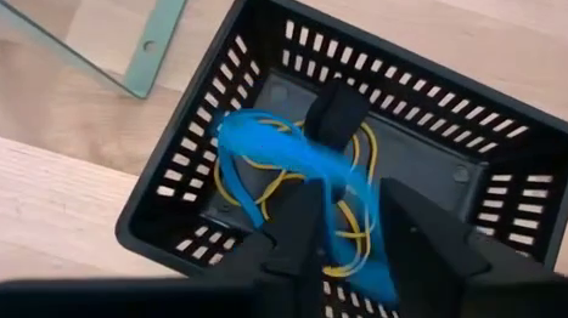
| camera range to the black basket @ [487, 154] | 19.9 centimeters |
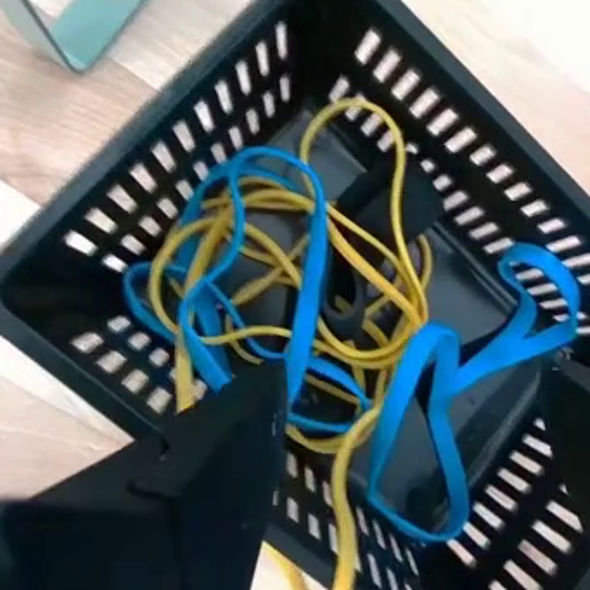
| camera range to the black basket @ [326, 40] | 14.8 centimeters |
